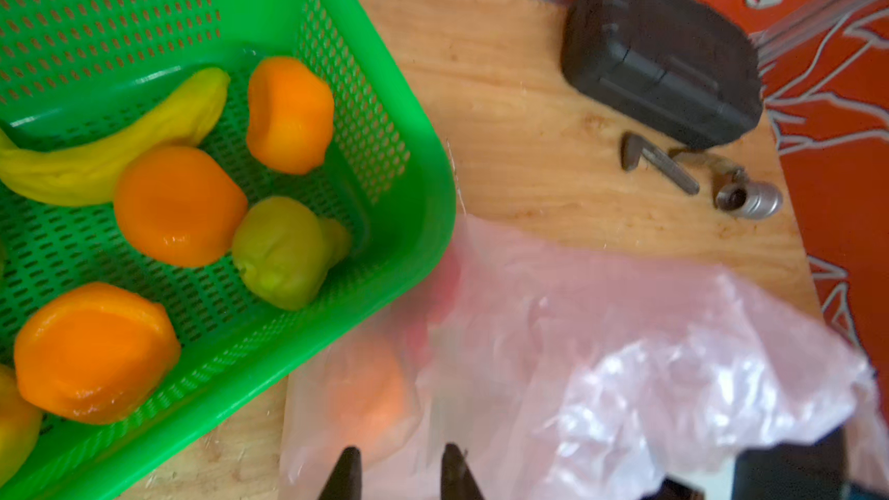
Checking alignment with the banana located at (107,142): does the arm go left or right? Left
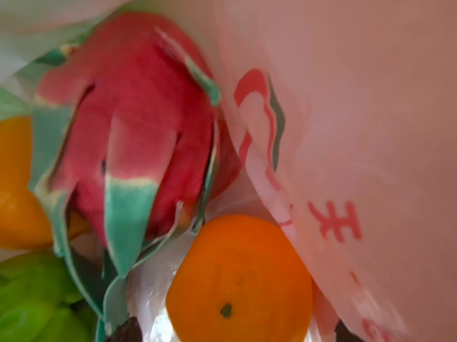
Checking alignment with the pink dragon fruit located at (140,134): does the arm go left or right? Left
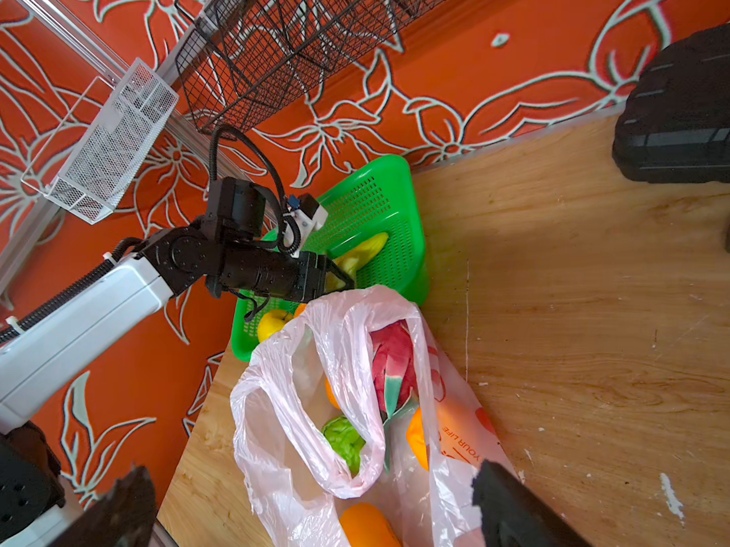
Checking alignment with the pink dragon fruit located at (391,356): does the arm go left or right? Right
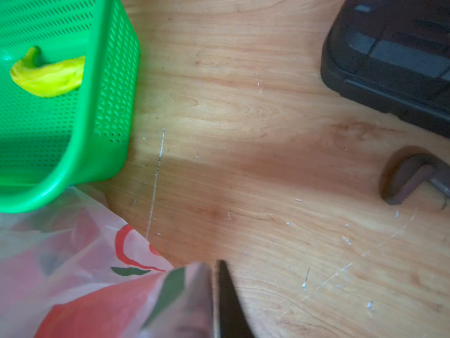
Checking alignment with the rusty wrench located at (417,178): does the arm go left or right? Right
